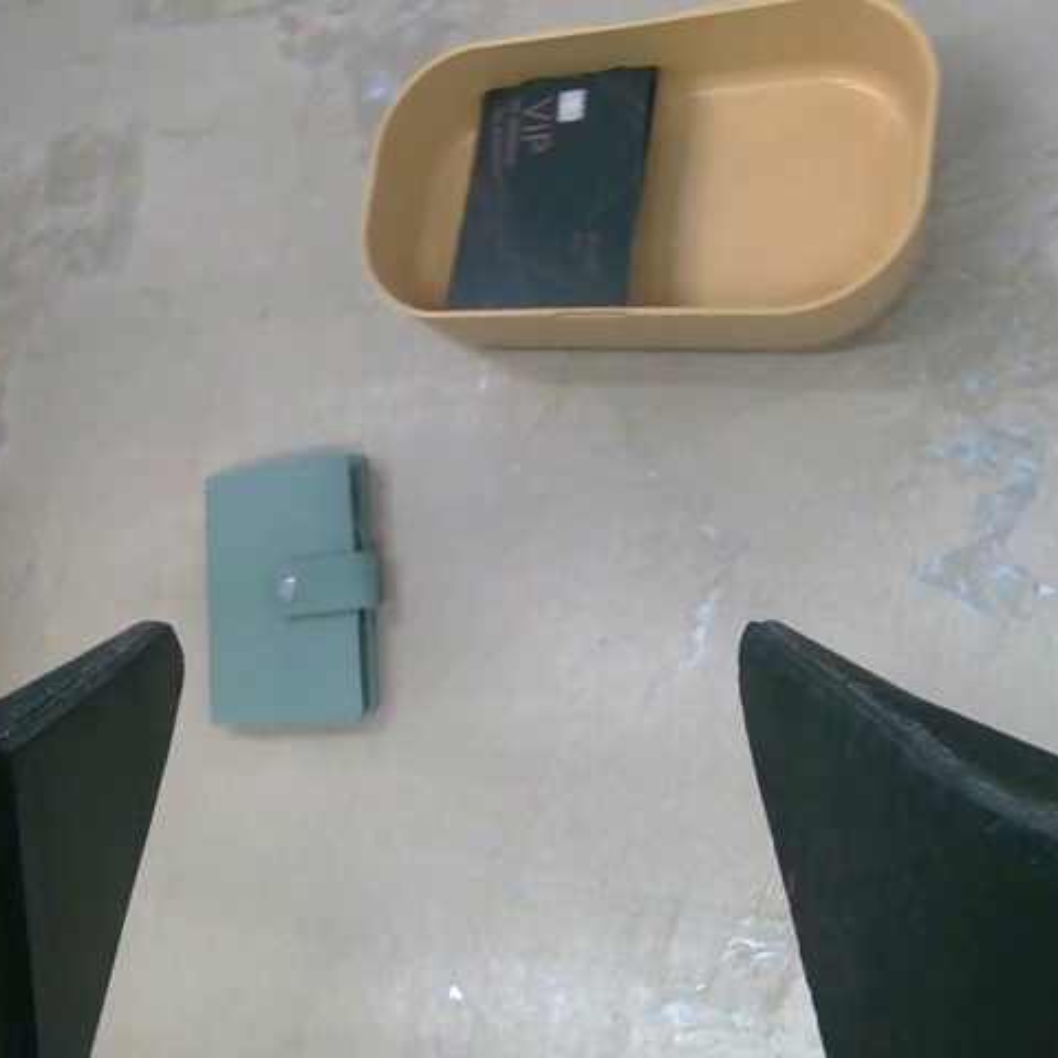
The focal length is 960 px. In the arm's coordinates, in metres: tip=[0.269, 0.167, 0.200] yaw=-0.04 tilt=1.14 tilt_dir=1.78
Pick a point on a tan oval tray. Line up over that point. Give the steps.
Tan oval tray: pixel (796, 78)
Spot straight below the gripper: (732, 684)
Offset right in the image: about 0.035 m
Offset up in the image: about 0.201 m
Image right, in the arm's axes = (cos(yaw), sin(yaw)) = (cos(-0.04), sin(-0.04)) = (0.999, -0.040)
Image up, in the arm's axes = (-sin(yaw), cos(yaw)) = (0.040, 0.999)
Move = offset right * image right + offset up * image up = 0.035 * (0.999, -0.040) + 0.201 * (0.040, 0.999) = (0.043, 0.199) m
Target = tip + move = (0.269, 0.167) + (0.043, 0.199) = (0.312, 0.366) m
Length of the move = sqrt(0.043^2 + 0.199^2) = 0.204 m
Lined up before moving (within 0.02 m)? 0.204 >= 0.02, so no
